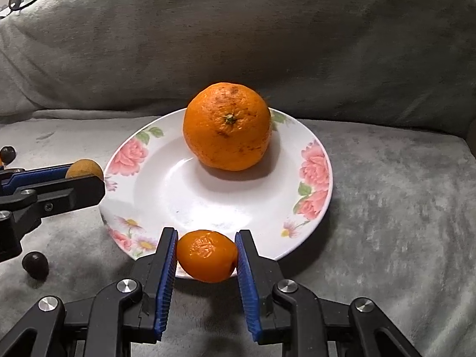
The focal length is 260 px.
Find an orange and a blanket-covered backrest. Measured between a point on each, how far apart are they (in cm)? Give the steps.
Orange: pixel (226, 122), depth ~ 18.7 cm
Blanket-covered backrest: pixel (339, 32), depth ~ 19.4 cm
Gap across the image ~ 14.5 cm
Depth gap = 19.4 - 18.7 = 0.7 cm
Straight-line distance = sqrt(gap across the image**2 + depth gap**2) = sqrt(14.5**2 + 0.7**2) = 14.5 cm
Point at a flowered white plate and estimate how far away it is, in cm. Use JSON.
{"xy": [158, 185], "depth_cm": 22.3}
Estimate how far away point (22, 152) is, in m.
0.31
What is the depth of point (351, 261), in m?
0.15
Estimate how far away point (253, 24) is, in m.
0.21
